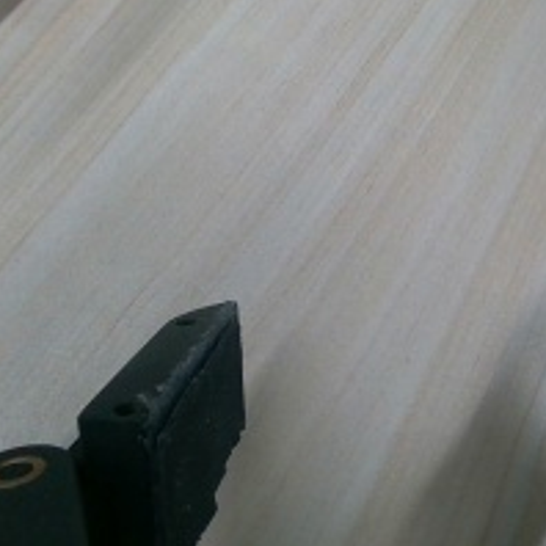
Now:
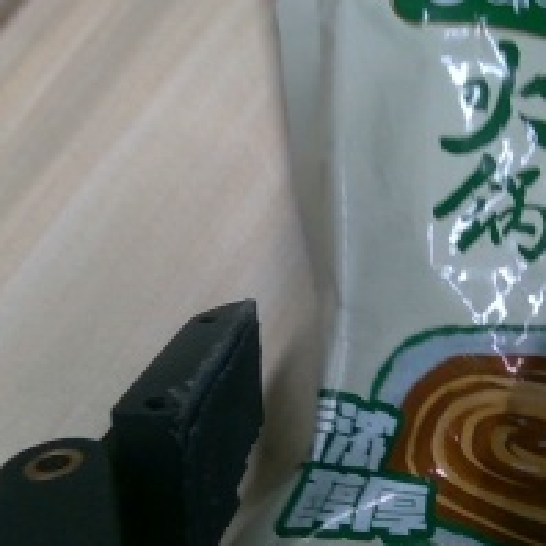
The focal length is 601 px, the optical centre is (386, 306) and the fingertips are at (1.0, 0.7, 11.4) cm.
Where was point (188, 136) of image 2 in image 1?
[254, 50]
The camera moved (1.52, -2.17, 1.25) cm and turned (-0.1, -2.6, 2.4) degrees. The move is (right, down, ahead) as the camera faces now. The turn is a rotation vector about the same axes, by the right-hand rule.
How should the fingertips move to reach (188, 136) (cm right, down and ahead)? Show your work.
In image 1: (254, 50)
Lens distortion: small
With the camera's turn undone = (254, 50) rotated by (0.1, 2.6, -2.4) degrees = (272, 56)
Parallax in x = 272 - 188 = 84 px
Pixels from centre = 272 - 386 = -114 px
Depth = (focal length × move right - pixels from centre × move ahead) / parallax = (601 × 1.52 - (-114) × 1.25) / 84 = (913.52 - (-142.5)) / 84 = 1056.02 / 84 = 12.6 cm
Right of the camera = (x - centre x) × depth / focal length = (188 - 386) × 12.6 / 601 = -4.2 cm
Down from the camera = (y - centre y) × depth / focal length = (136 - 306) × 12.6 / 601 = -3.6 cm
Offset = (right, down, depth) - fingertips = (-4.2, -3.6, 12.6) - (1.0, 0.7, 11.4) = (-5.2, -4.3, 1.2) cm
Is that point where the fingertips would close? no
